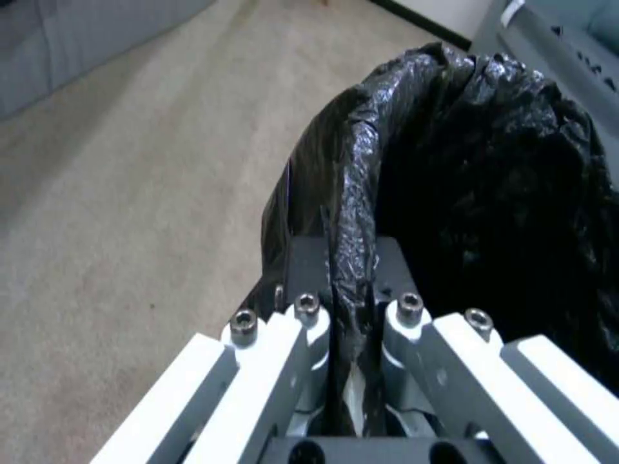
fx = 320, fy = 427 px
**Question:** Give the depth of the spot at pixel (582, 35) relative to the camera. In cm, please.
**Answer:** 131.8 cm

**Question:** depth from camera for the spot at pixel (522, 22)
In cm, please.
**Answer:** 129.8 cm

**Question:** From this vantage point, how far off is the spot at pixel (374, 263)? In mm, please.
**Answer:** 101 mm

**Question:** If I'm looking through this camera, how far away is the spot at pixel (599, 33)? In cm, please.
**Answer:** 141.9 cm

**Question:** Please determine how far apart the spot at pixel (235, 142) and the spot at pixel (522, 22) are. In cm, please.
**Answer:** 129.1 cm

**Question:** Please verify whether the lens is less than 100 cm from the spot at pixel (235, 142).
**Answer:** yes

